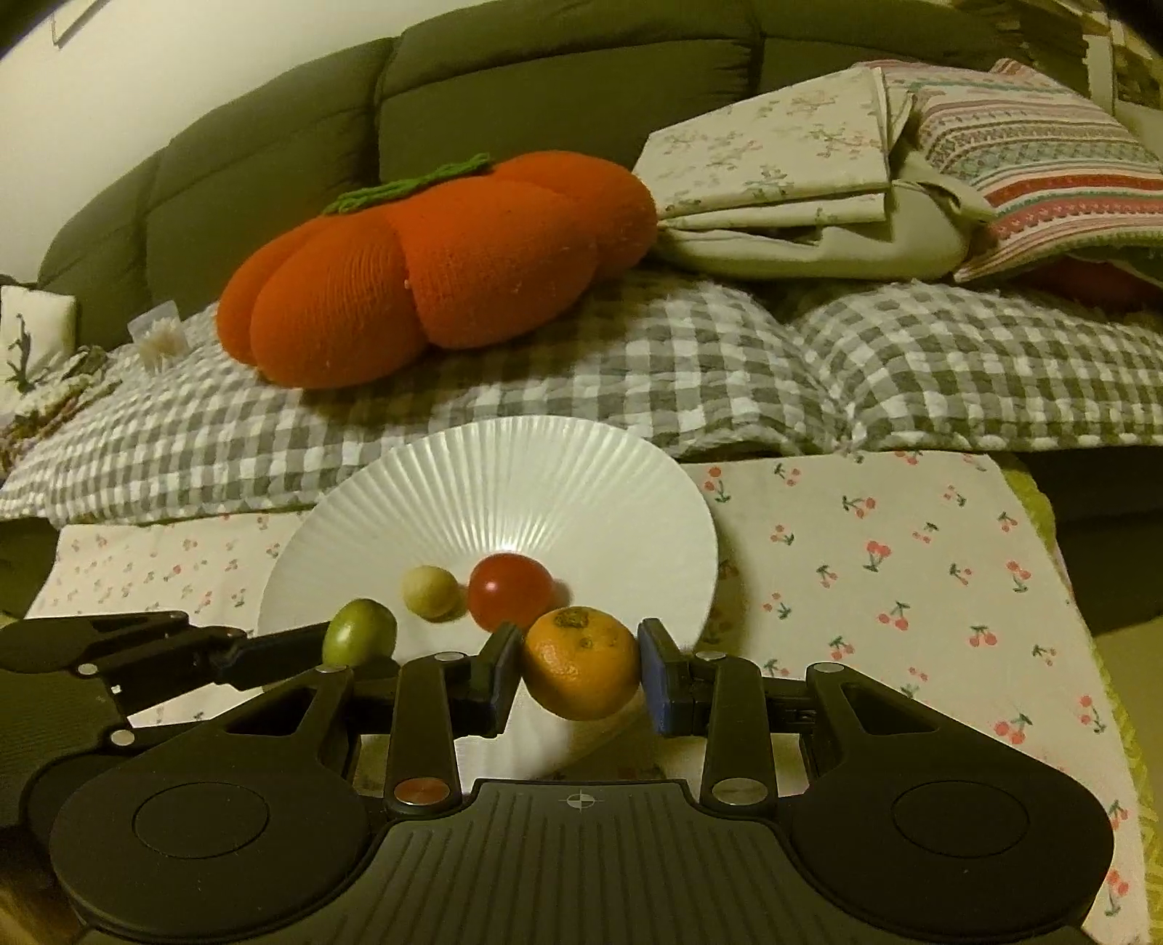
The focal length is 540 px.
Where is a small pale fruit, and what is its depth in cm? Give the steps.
Location: (429, 592)
Endpoints: (431, 565), (431, 620)
Size in pixels = 620 - 565 = 55 px
Actual size ≈ 2.7 cm
Depth = focal length × actual size / size in pixels = 540 × 2.7 / 55 = 26.5 cm
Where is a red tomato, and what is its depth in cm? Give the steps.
Location: (510, 589)
Endpoints: (467, 594), (553, 587)
Size in pixels = √((553 - 467)² + (594 - 587)²) = 86 px
Actual size ≈ 3.8 cm
Depth = focal length × actual size / size in pixels = 540 × 3.8 / 86 = 23.9 cm
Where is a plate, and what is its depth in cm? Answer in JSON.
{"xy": [583, 496], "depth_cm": 27.9}
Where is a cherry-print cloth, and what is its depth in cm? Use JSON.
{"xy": [906, 569], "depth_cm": 22.7}
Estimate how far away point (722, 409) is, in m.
0.294
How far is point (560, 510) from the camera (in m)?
0.282
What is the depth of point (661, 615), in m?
0.208
